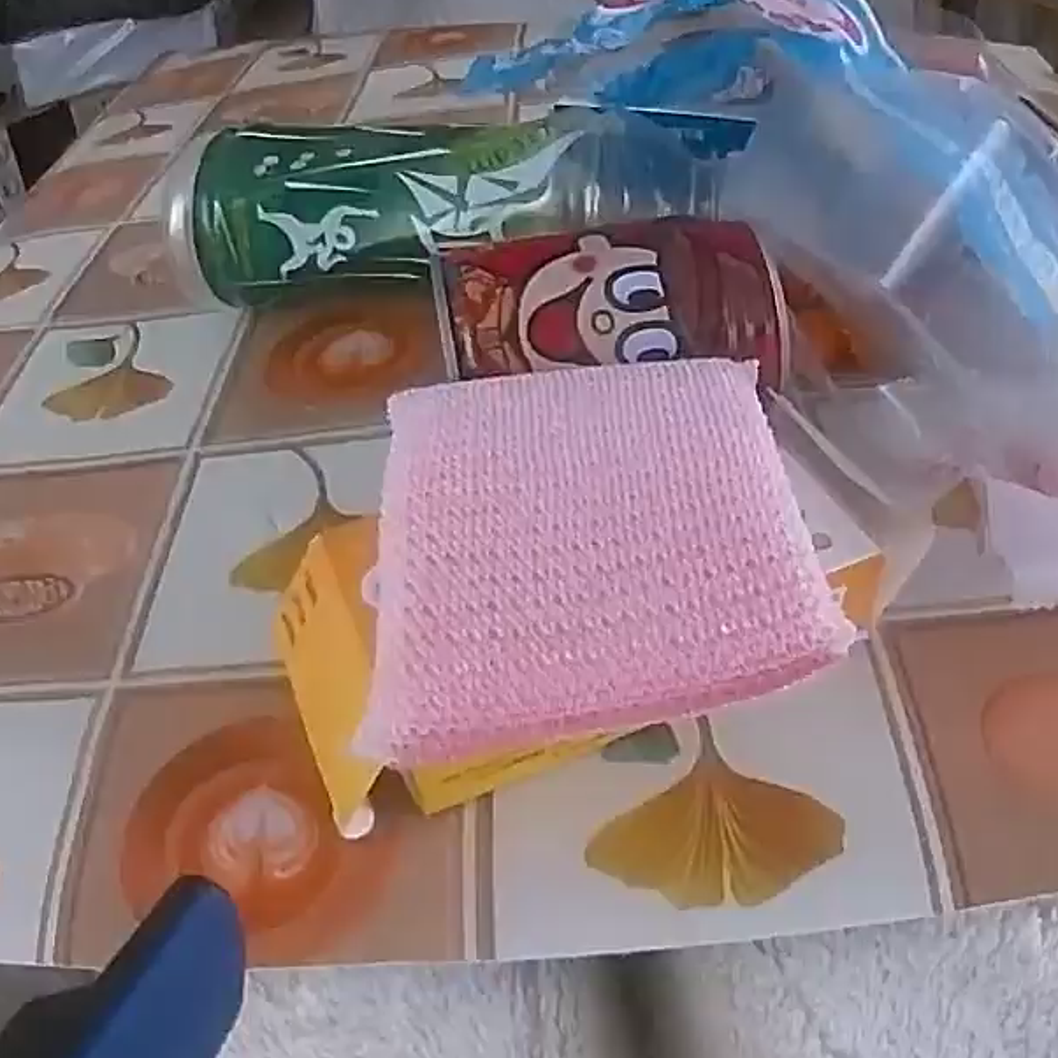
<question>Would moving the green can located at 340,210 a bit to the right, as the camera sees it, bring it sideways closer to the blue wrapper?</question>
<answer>yes</answer>
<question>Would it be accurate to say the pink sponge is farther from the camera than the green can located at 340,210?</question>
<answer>no</answer>
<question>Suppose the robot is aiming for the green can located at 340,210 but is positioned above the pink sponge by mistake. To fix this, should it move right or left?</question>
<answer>left</answer>
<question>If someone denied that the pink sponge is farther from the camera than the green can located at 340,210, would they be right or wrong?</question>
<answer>right</answer>
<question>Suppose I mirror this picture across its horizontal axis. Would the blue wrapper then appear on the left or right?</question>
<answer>right</answer>
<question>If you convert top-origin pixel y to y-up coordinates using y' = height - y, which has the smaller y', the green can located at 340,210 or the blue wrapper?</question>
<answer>the green can</answer>
